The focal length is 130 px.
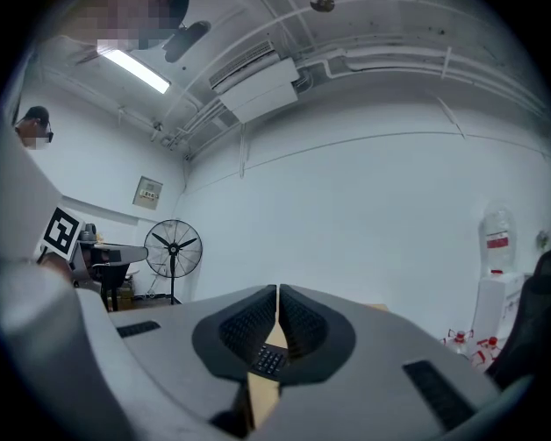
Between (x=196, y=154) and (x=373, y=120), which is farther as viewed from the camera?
(x=196, y=154)

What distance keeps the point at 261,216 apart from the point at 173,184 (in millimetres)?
2236

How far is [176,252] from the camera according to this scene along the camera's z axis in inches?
56.49

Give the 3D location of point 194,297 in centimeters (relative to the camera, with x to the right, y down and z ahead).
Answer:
(-115.8, 109.9, 156.4)

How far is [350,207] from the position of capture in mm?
926

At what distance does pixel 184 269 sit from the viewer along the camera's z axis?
1.512 metres

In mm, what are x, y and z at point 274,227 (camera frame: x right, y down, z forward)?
(-12, 64, 1205)

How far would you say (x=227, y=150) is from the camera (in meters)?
1.955

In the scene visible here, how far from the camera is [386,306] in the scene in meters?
0.632

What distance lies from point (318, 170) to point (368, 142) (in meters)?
0.551

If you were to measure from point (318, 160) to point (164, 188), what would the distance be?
2713 millimetres

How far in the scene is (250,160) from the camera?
5.275ft

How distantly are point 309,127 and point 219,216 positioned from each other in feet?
4.997

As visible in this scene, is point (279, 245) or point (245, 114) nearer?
point (279, 245)

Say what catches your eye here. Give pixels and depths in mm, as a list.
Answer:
- floor fan (172, 251): 1391 mm

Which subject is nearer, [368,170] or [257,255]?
[368,170]

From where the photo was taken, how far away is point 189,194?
2261mm

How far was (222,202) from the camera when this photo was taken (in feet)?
5.473
